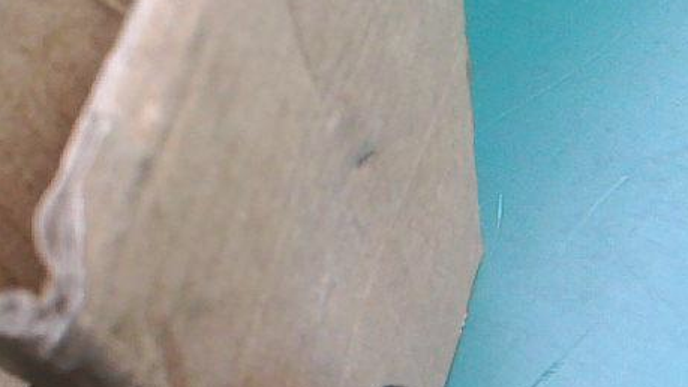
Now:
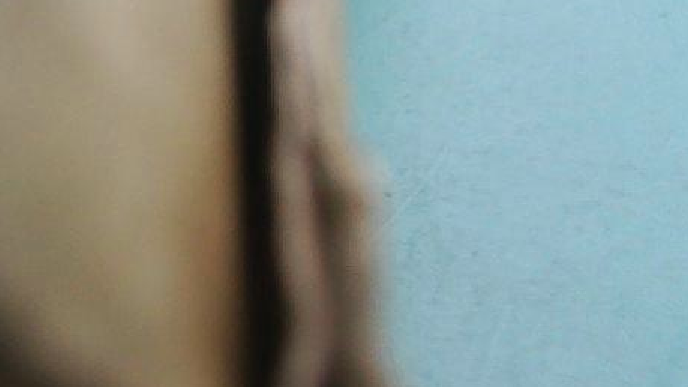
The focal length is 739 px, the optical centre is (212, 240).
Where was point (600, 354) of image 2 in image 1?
out of view
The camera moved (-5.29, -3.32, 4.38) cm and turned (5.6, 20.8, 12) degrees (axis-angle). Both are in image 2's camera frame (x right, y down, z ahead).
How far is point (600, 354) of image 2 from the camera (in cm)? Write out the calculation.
In image 1: out of view, so can't triangulate
Depth: about 20.4 cm
